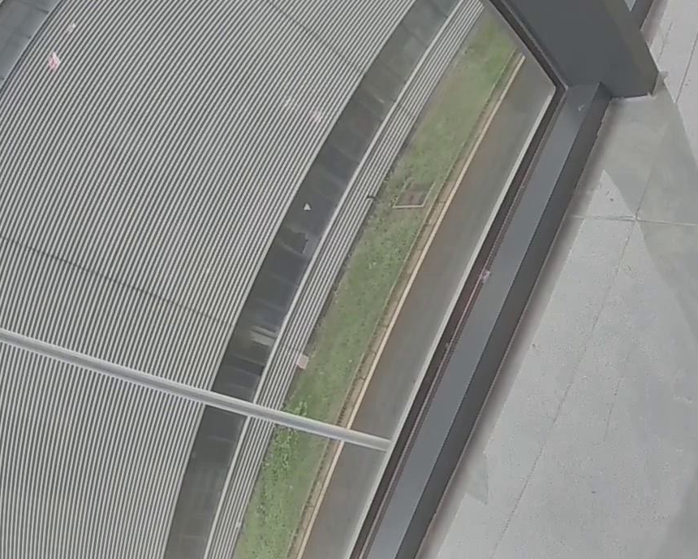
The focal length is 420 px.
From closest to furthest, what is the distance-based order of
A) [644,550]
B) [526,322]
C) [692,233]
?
1. [644,550]
2. [692,233]
3. [526,322]

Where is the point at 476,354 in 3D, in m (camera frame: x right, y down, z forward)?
(0.178, 0.102, 0.575)

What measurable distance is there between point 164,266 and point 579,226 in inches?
21.98

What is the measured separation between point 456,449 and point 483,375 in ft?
0.37

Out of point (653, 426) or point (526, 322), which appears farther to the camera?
point (526, 322)

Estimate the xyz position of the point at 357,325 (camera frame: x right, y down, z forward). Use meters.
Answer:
(0.010, 0.060, 0.568)

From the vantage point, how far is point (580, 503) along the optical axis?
1.274 ft

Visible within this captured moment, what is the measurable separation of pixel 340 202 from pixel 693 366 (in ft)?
1.53

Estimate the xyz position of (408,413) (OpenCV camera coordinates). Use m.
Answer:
(0.085, 0.198, 0.606)

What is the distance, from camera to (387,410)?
1.946 ft

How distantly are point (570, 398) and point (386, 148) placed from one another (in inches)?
16.04

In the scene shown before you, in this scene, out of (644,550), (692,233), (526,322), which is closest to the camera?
(644,550)

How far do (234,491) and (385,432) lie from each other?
9.07 inches

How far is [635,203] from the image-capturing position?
53.2cm

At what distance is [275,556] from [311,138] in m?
0.54

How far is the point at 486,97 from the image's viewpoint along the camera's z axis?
0.65 meters

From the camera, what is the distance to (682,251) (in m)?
0.44

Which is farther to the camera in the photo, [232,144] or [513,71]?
[513,71]

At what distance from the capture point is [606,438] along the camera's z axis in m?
0.41

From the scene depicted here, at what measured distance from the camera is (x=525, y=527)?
0.43 metres

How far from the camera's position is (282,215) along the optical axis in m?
0.52

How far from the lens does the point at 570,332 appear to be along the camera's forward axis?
0.52 metres
